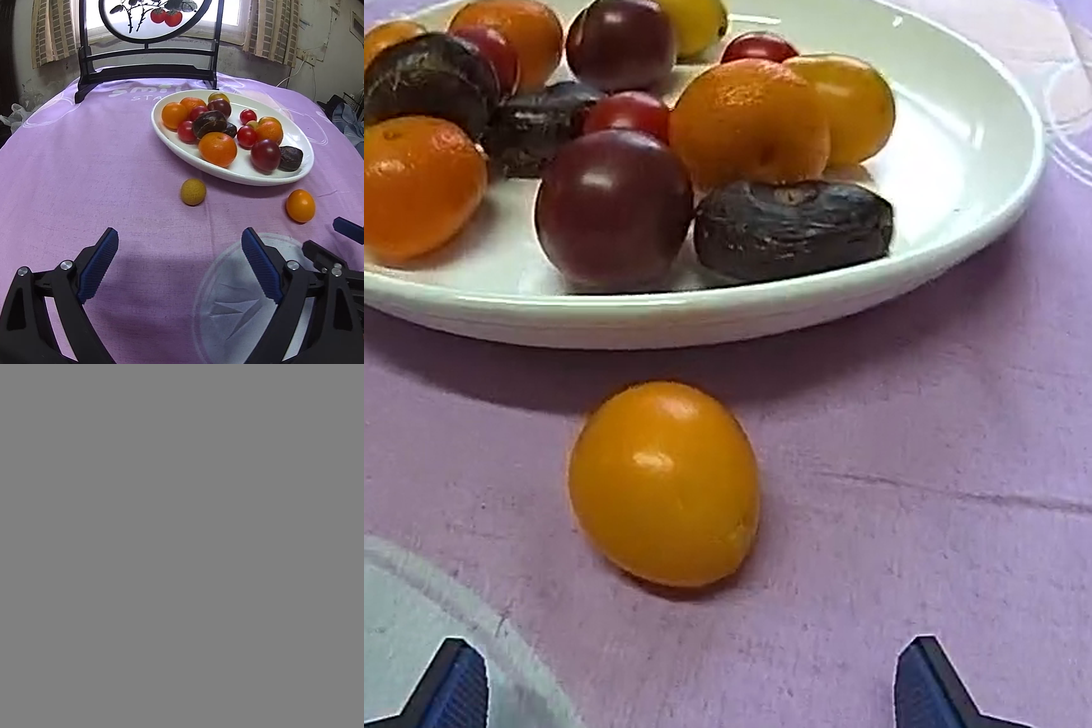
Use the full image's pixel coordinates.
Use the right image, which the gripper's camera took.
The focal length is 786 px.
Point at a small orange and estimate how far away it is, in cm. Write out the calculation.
Position in the image: (665, 484)
Opposite edges: (664, 381), (664, 587)
Size in the image = 587 - 381 = 206 px
Real size ≈ 3.8 cm
Depth = focal length * real size / size in the image = 786 * 3.8 / 206 = 14.5 cm
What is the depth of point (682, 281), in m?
0.19
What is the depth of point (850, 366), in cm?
18.9
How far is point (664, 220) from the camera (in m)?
0.17
